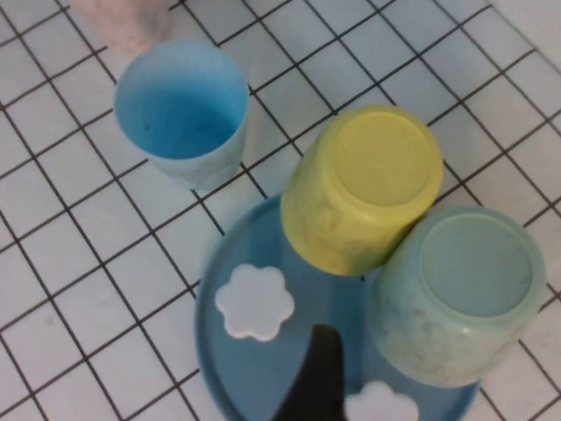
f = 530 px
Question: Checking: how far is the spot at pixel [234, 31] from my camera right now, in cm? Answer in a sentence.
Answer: Seen from the camera, the spot at pixel [234, 31] lies at a depth of 41.8 cm.

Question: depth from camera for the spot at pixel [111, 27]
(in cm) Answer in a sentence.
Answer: The spot at pixel [111, 27] is at a depth of 37.4 cm.

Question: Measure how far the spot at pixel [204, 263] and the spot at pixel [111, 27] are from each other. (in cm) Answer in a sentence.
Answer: The straight-line distance between the spot at pixel [204, 263] and the spot at pixel [111, 27] is 17.7 cm.

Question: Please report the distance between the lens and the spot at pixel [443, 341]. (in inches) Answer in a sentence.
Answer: The distance between the lens and the spot at pixel [443, 341] is 9.0 in.

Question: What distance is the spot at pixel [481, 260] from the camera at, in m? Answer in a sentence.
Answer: The range from the camera to the spot at pixel [481, 260] is 0.224 m.

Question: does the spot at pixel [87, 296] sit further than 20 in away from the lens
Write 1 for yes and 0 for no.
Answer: 0

